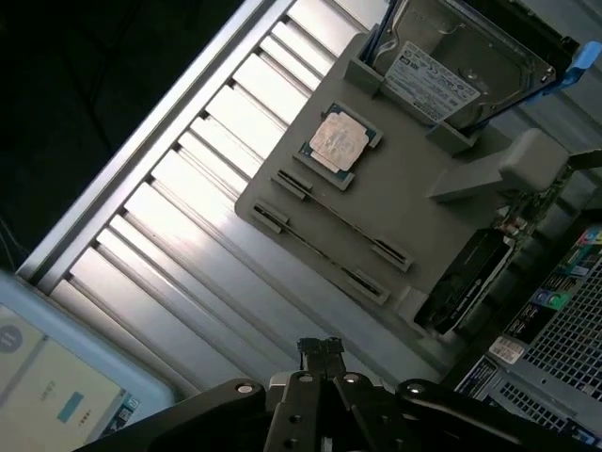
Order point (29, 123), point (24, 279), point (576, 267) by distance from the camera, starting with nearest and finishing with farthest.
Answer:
point (576, 267), point (24, 279), point (29, 123)

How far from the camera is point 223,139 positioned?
1.142ft

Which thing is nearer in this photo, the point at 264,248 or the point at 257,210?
the point at 257,210

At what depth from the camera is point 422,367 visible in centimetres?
34.9

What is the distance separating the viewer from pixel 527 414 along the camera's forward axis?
10.99 inches

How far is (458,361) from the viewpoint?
34.2 cm

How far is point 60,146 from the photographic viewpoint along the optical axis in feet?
3.719

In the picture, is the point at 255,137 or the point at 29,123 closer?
the point at 255,137

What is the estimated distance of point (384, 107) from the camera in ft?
1.124

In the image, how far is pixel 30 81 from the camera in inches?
44.57

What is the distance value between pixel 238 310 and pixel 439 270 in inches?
7.53

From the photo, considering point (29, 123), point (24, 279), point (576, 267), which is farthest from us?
point (29, 123)

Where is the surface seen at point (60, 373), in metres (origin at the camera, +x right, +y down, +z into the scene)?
(-0.204, 0.122, 0.313)

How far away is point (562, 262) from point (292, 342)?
258 mm

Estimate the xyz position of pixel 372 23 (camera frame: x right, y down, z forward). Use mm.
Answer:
(69, -198, 350)

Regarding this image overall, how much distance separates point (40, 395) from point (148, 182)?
0.675 feet

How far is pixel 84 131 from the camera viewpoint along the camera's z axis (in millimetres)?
1129

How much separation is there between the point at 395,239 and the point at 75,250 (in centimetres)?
29.9

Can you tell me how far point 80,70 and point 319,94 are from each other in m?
1.098

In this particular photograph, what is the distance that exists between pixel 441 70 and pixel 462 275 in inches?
6.05

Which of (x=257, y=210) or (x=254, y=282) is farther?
(x=254, y=282)

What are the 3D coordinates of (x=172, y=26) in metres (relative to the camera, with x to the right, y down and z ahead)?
(-0.389, -0.622, 1.120)

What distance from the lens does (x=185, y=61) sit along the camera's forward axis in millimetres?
1119
